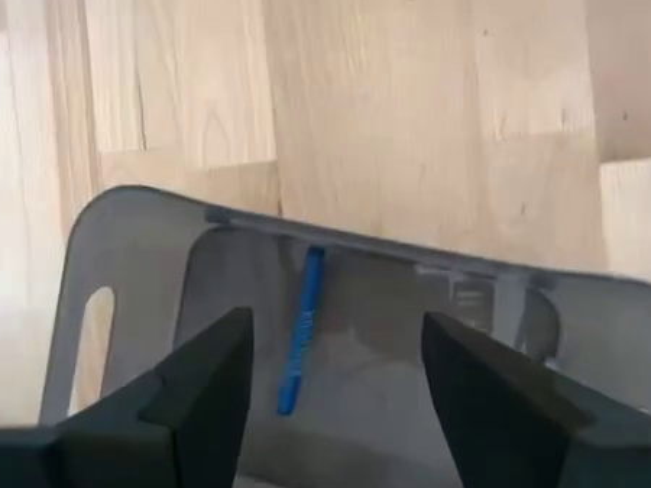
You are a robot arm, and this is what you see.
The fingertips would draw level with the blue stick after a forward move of 94 millimeters.
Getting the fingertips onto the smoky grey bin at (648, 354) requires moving 95 millimeters to the right, 22 millimeters down and 24 millimeters forward.
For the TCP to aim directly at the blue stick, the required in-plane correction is 9 millimeters to the left and 65 millimeters down.
